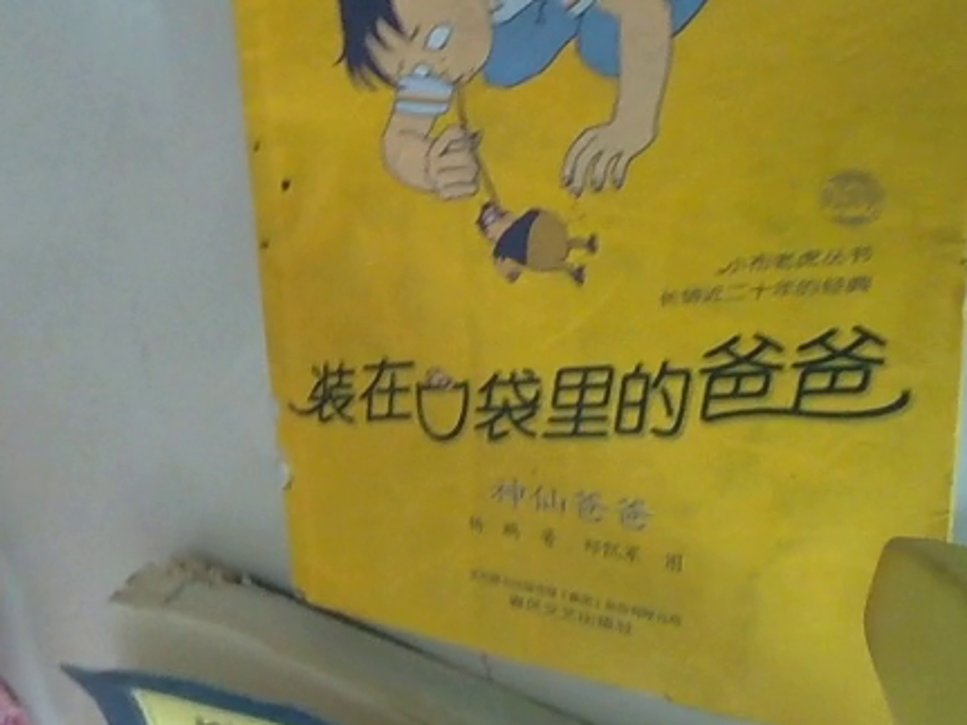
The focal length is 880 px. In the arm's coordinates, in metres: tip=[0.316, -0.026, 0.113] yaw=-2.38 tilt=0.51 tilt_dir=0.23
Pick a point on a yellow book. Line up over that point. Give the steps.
Yellow book: pixel (602, 176)
Spot straight below the gripper: (621, 354)
Gap right in the picture ~ -0.006 m
Gap up in the picture ~ 0.034 m
Picture right, in the arm's axes = (cos(yaw), sin(yaw)) = (cos(-2.38), sin(-2.38)) = (-0.724, -0.690)
Picture up, in the arm's axes = (-sin(yaw), cos(yaw)) = (0.690, -0.724)
Move = gap right * picture right + gap up * picture up = -0.006 * (-0.724, -0.690) + 0.034 * (0.690, -0.724) = (0.028, -0.020) m
Target = tip + move = (0.316, -0.026) + (0.028, -0.020) = (0.344, -0.046) m
Length of the move = sqrt(0.028**2 + (-0.020)**2) = 0.034 m
Lined up before the move (within 0.02 m)? 0.034 >= 0.02, so no
